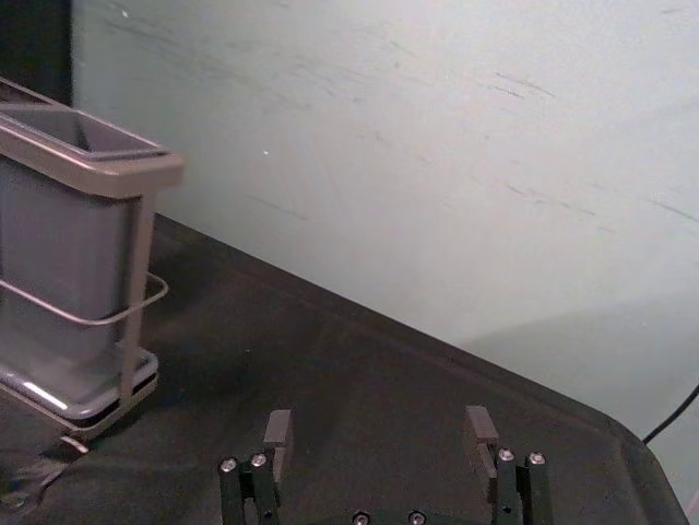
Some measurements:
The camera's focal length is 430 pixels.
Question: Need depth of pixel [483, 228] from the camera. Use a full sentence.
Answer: From the viewpoint of this photo, pixel [483, 228] is 69.6 cm away.

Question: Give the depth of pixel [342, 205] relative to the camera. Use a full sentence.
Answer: As far as I can tell, pixel [342, 205] is 75.1 cm from the camera.

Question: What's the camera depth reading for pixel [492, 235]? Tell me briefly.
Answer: The depth of pixel [492, 235] is 69.6 cm.

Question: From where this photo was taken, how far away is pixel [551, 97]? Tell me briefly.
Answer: Pixel [551, 97] lies at roughly 60.8 cm from the camera.

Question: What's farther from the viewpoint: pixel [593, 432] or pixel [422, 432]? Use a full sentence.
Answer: Of pixel [593, 432] and pixel [422, 432], the camera is farther from pixel [593, 432].

